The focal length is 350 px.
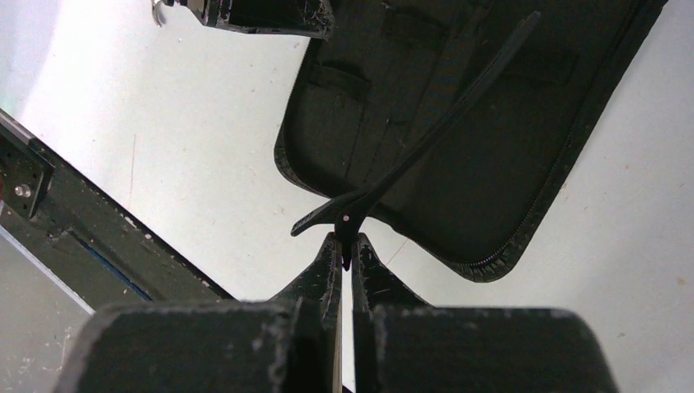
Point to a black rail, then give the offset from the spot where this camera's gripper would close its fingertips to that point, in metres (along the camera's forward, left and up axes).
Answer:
[90, 237], offset (0.215, 0.271, -0.024)

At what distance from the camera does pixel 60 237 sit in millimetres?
374

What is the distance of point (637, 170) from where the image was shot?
21.7cm

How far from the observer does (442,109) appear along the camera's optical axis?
0.241m

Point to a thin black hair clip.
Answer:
[443, 132]

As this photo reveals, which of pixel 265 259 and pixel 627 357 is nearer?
pixel 627 357

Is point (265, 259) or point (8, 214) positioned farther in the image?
point (8, 214)

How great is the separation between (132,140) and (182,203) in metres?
0.079

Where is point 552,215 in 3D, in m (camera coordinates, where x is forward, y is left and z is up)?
(0.236, -0.136, -0.012)

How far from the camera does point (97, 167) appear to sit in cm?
34.9

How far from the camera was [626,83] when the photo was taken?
8.37 inches

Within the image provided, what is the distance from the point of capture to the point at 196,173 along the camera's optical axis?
12.42 inches

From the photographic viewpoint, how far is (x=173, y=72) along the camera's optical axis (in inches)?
12.05

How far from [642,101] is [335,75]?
0.192 metres

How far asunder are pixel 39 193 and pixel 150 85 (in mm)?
185

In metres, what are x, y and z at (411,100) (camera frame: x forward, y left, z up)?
(0.244, -0.042, 0.068)

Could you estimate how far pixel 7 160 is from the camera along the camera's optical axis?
373mm

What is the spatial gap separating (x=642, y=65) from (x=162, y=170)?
373 millimetres

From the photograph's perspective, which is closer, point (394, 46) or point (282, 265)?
point (394, 46)
